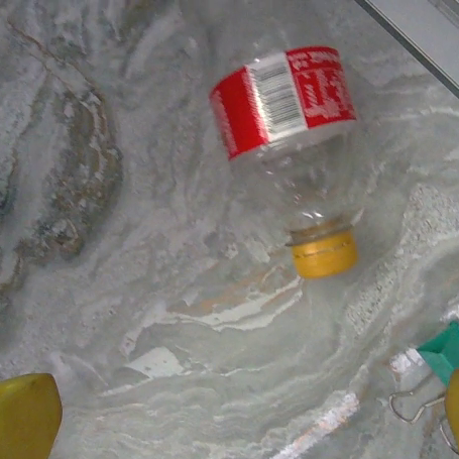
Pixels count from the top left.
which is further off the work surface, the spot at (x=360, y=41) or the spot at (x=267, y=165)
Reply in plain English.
The spot at (x=267, y=165) is higher.
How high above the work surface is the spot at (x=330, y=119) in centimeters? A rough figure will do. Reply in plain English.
It's 5 cm up.
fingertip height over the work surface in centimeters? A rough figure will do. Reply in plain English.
The tips are 13 cm up.
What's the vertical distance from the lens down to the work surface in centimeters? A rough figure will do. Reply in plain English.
The camera is at 22 cm.
